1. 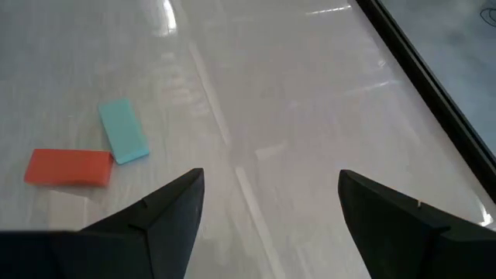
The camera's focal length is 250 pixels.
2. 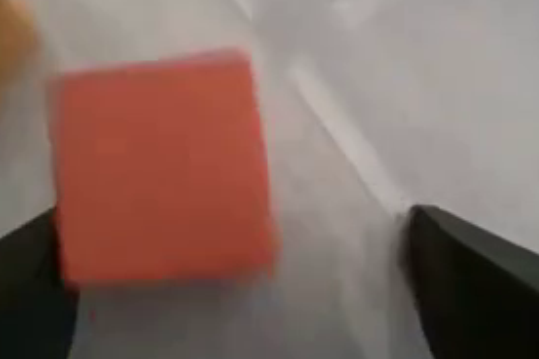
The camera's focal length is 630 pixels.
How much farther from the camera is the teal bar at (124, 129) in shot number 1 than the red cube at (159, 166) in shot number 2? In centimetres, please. 15.2
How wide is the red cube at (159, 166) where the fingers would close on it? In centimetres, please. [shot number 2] 2.9
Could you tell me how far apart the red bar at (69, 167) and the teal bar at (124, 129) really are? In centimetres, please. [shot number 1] 5.5
